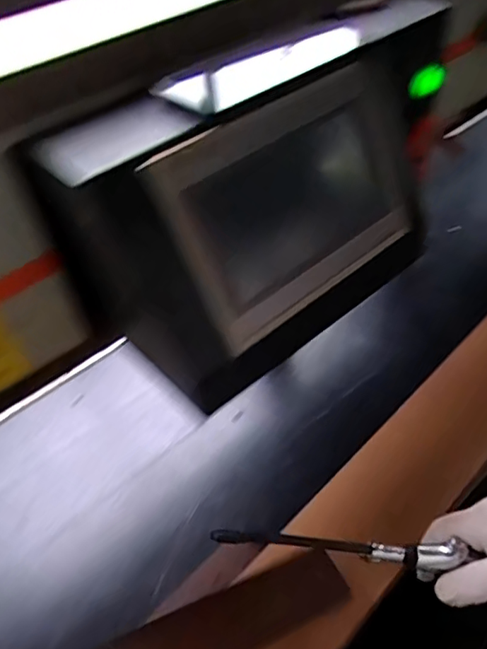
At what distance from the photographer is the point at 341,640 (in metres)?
0.51

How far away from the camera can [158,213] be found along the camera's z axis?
35.3 cm

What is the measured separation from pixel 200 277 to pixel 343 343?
511 mm

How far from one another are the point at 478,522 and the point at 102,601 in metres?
0.43

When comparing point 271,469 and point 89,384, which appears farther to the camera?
point 89,384

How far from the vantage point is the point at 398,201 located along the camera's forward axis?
470 mm

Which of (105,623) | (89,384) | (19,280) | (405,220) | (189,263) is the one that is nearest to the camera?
(189,263)

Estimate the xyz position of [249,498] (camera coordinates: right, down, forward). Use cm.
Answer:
(0.7, 22.4, 67.4)

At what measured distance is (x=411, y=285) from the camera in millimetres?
886

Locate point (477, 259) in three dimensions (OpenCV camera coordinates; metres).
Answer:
(0.449, -0.124, 1.023)

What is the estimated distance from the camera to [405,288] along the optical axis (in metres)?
0.87

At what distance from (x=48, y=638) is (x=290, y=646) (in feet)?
0.90

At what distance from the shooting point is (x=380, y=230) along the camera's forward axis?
46.4 cm

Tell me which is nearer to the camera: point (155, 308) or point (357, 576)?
point (155, 308)

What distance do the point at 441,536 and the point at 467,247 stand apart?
69.6cm

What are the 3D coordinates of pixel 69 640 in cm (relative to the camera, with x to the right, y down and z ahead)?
(-19.1, 34.7, 57.2)

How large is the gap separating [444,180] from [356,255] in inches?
23.75

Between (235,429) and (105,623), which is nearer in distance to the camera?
(105,623)

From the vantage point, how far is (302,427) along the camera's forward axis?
29.06 inches

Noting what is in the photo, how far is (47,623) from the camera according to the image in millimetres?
589

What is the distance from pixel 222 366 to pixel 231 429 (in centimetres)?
36.6

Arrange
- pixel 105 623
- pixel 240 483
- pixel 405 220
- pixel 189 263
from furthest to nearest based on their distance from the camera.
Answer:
pixel 240 483
pixel 105 623
pixel 405 220
pixel 189 263

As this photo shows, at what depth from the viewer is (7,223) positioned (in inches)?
15.58
